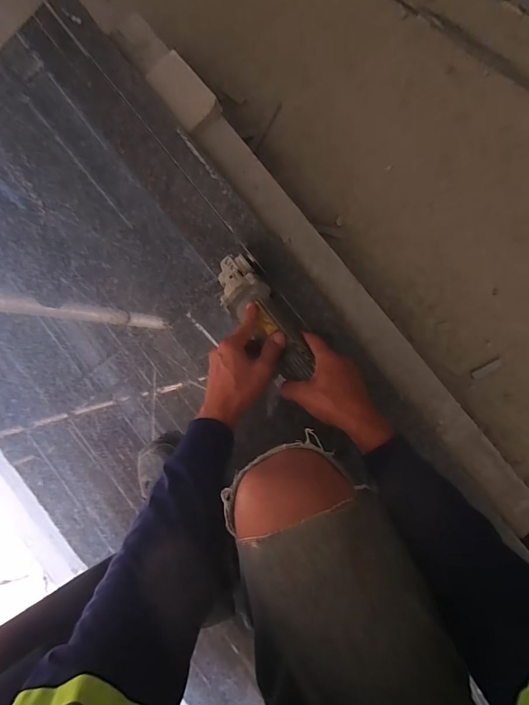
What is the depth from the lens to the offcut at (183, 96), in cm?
61.8
